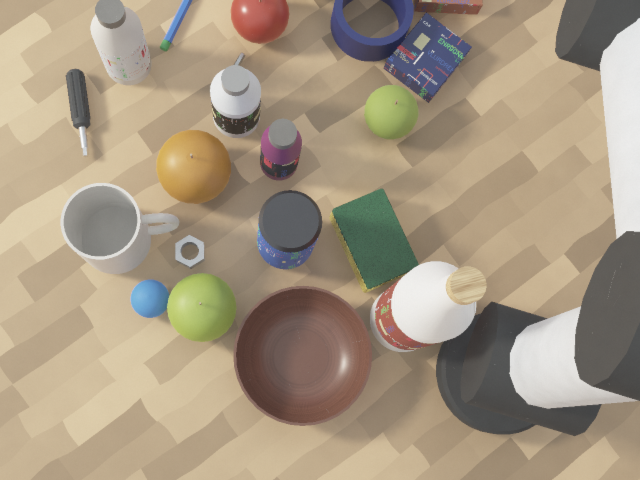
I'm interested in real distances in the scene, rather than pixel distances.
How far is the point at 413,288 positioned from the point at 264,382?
0.825ft

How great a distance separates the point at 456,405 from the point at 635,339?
0.455 m

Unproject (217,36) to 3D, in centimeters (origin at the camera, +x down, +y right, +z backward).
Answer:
(-24.8, -12.5, -103.1)

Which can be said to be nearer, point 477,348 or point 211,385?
point 477,348

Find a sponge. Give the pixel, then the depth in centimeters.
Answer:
[373, 240], 95.8 centimeters

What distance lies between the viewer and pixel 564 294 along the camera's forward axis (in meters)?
1.007

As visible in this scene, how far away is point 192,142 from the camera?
3.039 ft

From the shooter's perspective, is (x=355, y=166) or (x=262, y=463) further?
(x=355, y=166)

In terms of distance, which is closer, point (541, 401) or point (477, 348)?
point (541, 401)

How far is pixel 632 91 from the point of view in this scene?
62.2 centimetres

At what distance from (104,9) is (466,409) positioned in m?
0.577

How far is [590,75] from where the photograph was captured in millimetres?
1063

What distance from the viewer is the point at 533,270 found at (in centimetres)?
101.0

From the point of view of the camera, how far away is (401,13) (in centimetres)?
103.1

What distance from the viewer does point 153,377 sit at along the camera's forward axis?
0.949 metres

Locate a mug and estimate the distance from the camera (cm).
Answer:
[110,227], 97.2 cm

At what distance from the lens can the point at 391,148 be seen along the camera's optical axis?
102.3 centimetres

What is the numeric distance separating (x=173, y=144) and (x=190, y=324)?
19.8 cm

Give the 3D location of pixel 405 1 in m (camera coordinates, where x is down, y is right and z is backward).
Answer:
(-0.284, 0.102, -1.008)
